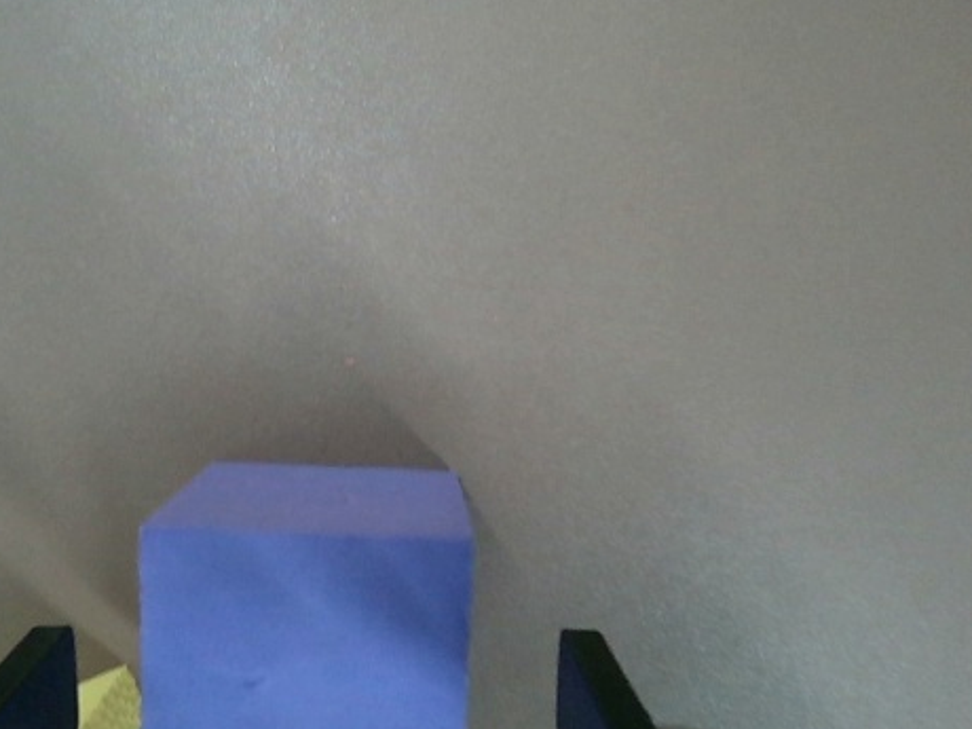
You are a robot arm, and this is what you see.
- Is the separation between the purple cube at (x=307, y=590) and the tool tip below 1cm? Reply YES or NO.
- NO
